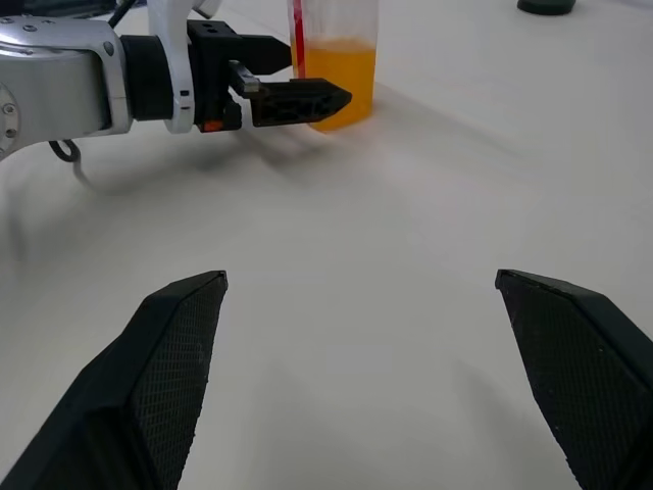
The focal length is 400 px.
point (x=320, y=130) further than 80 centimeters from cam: No.
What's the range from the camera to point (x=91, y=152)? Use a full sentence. Seen from the camera, point (x=91, y=152) lies at a depth of 31.4 centimeters.
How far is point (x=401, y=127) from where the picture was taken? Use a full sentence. The estimated depth of point (x=401, y=127) from the camera is 33.3 centimeters.
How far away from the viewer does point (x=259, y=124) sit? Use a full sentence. Measured from the camera, point (x=259, y=124) is 26.4 centimeters away.
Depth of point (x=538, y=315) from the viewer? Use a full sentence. The distance between the camera and point (x=538, y=315) comes out to 8.5 centimeters.
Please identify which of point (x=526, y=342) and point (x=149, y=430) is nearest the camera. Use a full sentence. Looking at point (x=526, y=342) and point (x=149, y=430), what sits nearer the lens is point (x=149, y=430).
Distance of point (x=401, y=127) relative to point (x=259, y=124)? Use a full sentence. Going straight from point (x=259, y=124) to point (x=401, y=127) covers 12.9 centimeters.
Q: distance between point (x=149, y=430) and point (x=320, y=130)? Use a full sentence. Going straight from point (x=149, y=430) to point (x=320, y=130) covers 29.3 centimeters.
